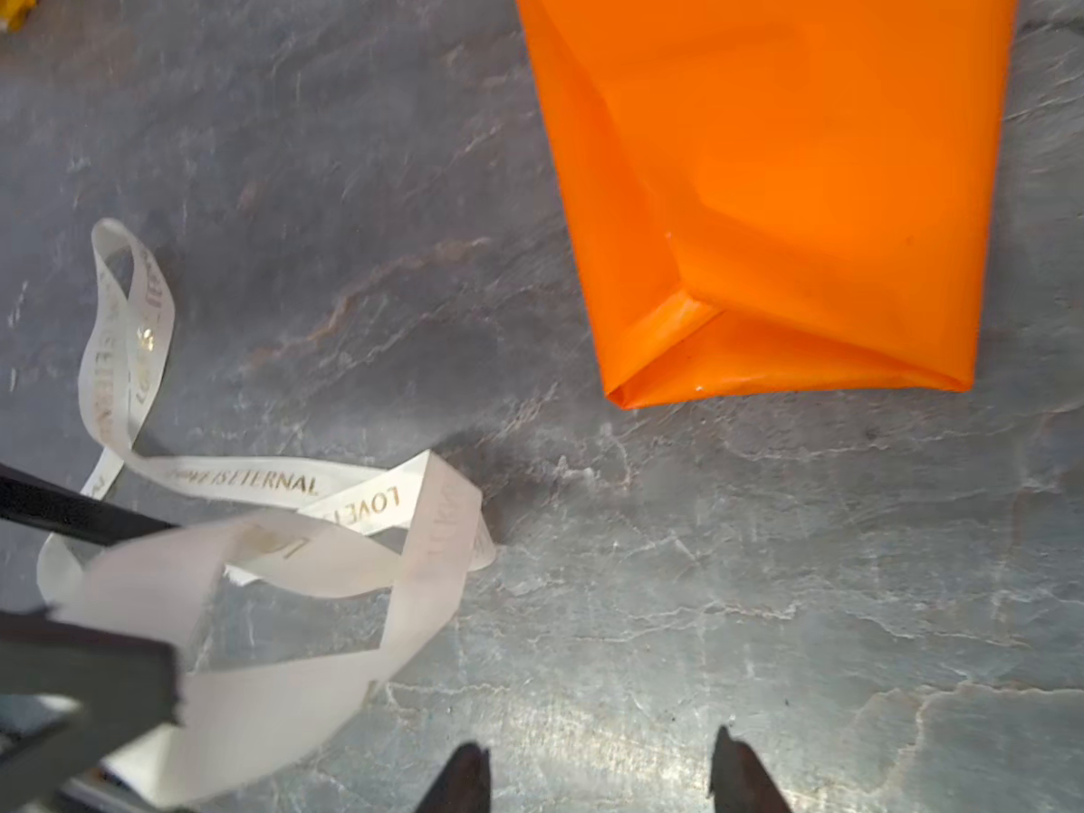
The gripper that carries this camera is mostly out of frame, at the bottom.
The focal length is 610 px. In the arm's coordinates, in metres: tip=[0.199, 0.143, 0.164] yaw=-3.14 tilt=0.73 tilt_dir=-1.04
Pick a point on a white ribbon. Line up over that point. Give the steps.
White ribbon: at (359, 496)
Where the gripper would land: (756, 628)
Error right in the image ≈ -0.199 m
Error up in the image ≈ 0.050 m
Image right, in the arm's axes = (cos(yaw), sin(yaw)) = (cos(-3.14), sin(-3.14)) = (-1.000, -0.002)
Image up, in the arm's axes = (-sin(yaw), cos(yaw)) = (0.002, -1.000)
Move = error right * image right + error up * image up = -0.199 * (-1.000, -0.002) + 0.050 * (0.002, -1.000) = (0.199, -0.050) m
New position = tip + move = (0.199, 0.143) + (0.199, -0.050) = (0.398, 0.093) m
Length of the move = sqrt(0.199^2 + (-0.050)^2) = 0.205 m
Lined up to begin with (within 0.02 m)? 0.205 >= 0.02, so no
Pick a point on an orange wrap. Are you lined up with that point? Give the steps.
Orange wrap: at (769, 58)
Where the gripper would land: (756, 628)
Error right in the image ≈ 0.020 m
Error up in the image ≈ 0.179 m
Image right, in the arm's axes = (cos(yaw), sin(yaw)) = (cos(-3.14), sin(-3.14)) = (-1.000, -0.002)
Image up, in the arm's axes = (-sin(yaw), cos(yaw)) = (0.002, -1.000)
Move = error right * image right + error up * image up = 0.020 * (-1.000, -0.002) + 0.179 * (0.002, -1.000) = (-0.020, -0.179) m
New position = tip + move = (0.199, 0.143) + (-0.020, -0.179) = (0.179, -0.036) m
Length of the move = sqrt((-0.020)^2 + (-0.179)^2) = 0.180 m
Lined up (within 0.02 m)? 0.180 >= 0.02, so no
